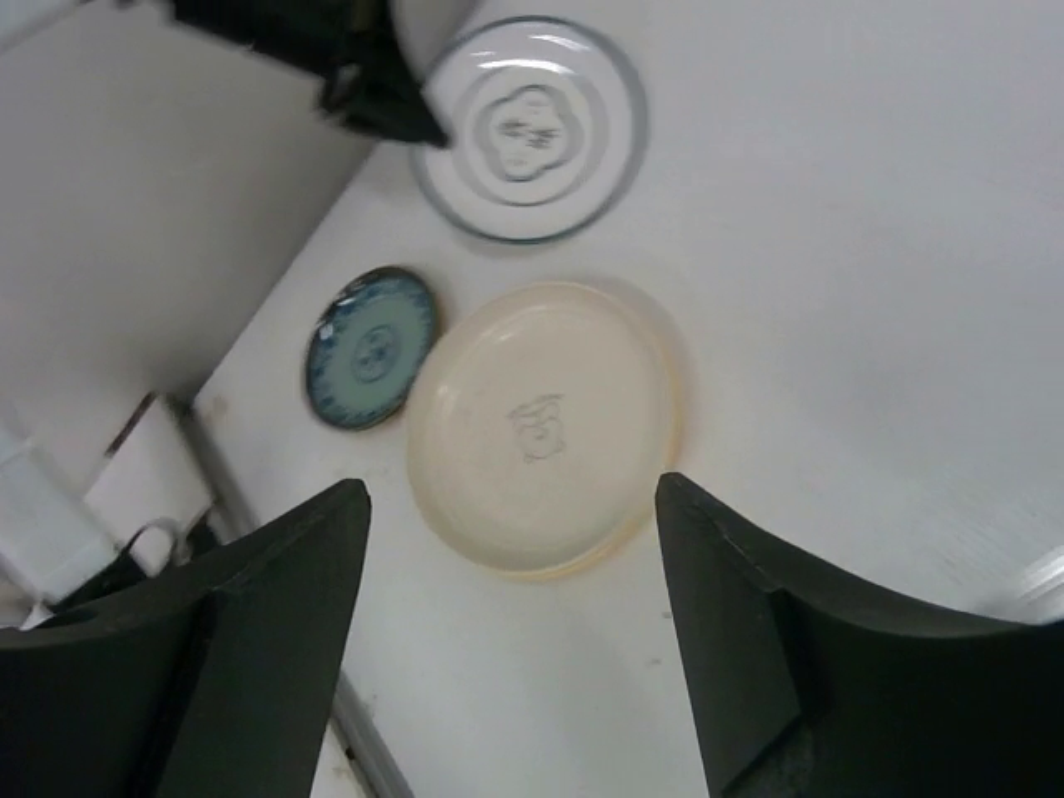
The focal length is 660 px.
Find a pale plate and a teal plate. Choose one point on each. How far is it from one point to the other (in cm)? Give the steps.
Pale plate: pixel (544, 414), depth ≈ 45.0 cm
Teal plate: pixel (374, 336), depth ≈ 56.9 cm
Offset in the image plane ≈ 15.9 cm
Depth offset = 56.9 - 45.0 = 11.9 cm
Straight-line distance = √(offset in the image plane² + depth offset²) = √(15.9² + 11.9²) = 19.9 cm
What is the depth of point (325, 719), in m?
0.12
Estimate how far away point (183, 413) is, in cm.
72.4
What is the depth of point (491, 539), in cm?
43.3
